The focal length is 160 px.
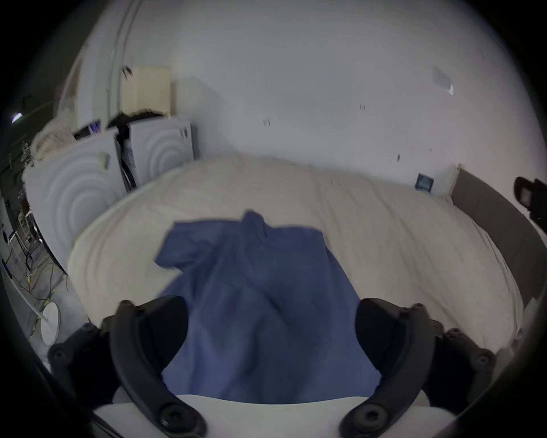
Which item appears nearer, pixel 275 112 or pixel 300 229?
pixel 300 229

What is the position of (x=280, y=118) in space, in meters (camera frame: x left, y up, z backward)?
(-0.044, 0.698, -0.978)

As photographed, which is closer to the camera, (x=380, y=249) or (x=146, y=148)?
(x=380, y=249)

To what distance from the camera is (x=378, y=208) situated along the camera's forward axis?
0.533 metres

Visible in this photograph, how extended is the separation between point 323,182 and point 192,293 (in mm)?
674

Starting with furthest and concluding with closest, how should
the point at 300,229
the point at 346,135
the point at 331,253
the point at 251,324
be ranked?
the point at 346,135 → the point at 300,229 → the point at 331,253 → the point at 251,324

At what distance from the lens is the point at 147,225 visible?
373 millimetres

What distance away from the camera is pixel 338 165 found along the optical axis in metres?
1.046

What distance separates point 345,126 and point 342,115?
0.080 m

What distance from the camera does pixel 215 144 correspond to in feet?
3.902

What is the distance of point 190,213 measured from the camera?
1.417 ft

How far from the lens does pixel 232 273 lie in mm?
280

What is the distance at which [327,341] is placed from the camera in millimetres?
186

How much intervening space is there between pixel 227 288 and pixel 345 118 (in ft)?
3.718

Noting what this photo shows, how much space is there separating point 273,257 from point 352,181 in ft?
2.241

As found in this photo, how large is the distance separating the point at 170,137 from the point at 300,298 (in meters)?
1.184

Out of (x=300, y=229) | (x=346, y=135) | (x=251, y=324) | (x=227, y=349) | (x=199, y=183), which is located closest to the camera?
(x=227, y=349)

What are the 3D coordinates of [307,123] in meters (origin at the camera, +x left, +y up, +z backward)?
(-0.225, 0.645, -0.954)

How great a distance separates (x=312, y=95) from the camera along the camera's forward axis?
0.838m

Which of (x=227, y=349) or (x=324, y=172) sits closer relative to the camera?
(x=227, y=349)

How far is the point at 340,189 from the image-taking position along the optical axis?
65.6 centimetres

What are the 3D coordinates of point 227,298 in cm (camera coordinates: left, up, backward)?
(7.5, -12.7, -23.7)

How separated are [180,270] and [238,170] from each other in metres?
0.594
